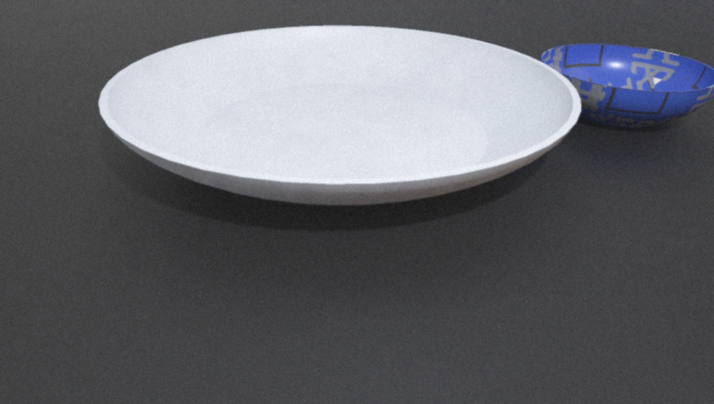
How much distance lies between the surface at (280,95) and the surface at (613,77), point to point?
23 centimetres
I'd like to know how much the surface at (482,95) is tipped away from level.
30°
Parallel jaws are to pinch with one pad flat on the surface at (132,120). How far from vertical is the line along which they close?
42°
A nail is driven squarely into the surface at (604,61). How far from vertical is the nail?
65°
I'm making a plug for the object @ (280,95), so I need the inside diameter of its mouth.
24 centimetres
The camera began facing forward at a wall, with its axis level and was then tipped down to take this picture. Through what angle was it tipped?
31°
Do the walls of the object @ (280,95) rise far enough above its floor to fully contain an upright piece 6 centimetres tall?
no
